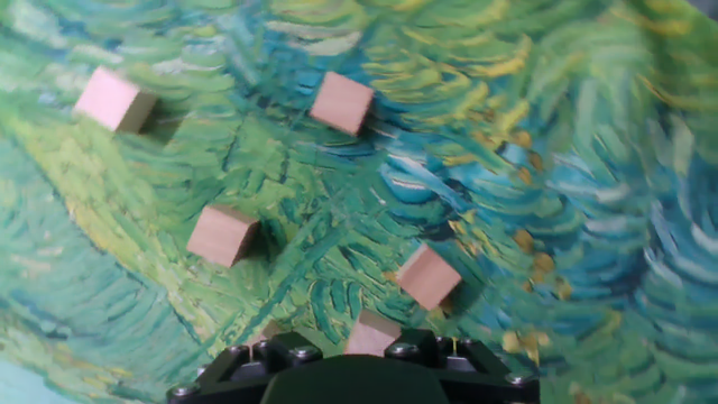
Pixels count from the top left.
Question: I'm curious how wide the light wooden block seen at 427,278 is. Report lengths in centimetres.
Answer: 3.2 centimetres or so.

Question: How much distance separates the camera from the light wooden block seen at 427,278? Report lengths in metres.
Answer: Close to 0.314 metres.

